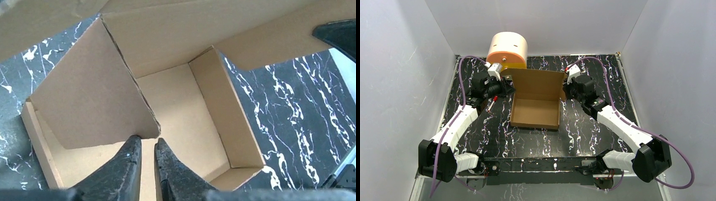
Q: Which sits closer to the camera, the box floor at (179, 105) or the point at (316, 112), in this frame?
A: the box floor at (179, 105)
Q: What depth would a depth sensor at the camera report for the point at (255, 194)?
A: 3.4 cm
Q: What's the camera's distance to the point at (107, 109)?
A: 16.6 cm
